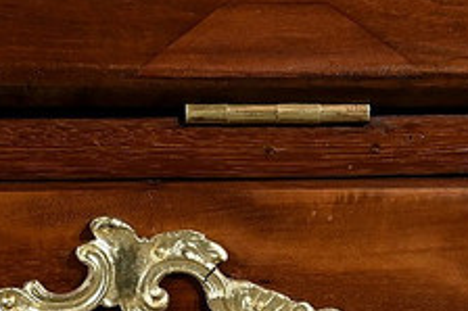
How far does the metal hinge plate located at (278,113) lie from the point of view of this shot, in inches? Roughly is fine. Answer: 31 in
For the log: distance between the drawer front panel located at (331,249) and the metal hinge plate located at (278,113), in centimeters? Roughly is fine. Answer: 5 cm
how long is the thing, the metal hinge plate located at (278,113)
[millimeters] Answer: 62 mm
